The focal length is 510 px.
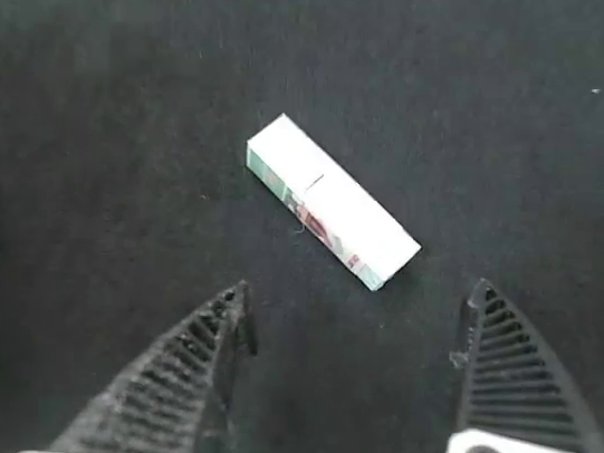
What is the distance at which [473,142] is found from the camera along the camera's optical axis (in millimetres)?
203

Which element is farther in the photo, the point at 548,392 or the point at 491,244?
the point at 491,244

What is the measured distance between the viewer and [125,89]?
0.640 feet

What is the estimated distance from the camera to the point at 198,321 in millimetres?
116

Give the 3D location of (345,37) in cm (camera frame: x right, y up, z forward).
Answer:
(1.8, 7.9, 21.2)

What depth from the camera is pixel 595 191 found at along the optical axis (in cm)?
20.4

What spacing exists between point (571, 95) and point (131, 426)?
0.213 metres

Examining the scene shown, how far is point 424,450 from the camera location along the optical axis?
0.171 metres

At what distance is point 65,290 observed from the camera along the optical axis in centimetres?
17.3

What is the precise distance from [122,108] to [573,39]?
0.635 feet

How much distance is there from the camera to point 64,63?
0.644 feet

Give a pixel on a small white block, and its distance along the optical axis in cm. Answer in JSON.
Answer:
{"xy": [332, 203], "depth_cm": 17.5}

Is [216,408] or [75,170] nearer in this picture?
[216,408]

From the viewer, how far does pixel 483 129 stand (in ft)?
0.674

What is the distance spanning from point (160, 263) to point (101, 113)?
0.063 metres

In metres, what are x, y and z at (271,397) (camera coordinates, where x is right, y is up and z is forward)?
(-0.010, -0.058, 0.169)

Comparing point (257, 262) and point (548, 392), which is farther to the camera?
point (257, 262)

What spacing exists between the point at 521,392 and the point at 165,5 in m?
0.194
